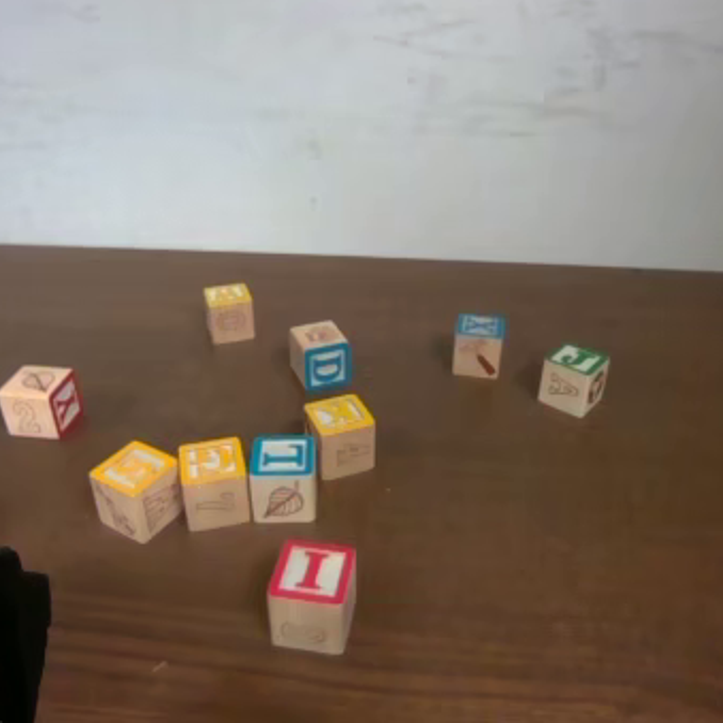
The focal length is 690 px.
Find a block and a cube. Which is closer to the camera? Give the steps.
Block: pixel (314, 572), depth ≈ 27.6 cm
Cube: pixel (284, 453), depth ≈ 33.9 cm
Comparison: 27.6 < 33.9
Answer: block
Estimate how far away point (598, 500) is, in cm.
35.6
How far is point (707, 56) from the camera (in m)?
0.527
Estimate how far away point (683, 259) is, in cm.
61.2
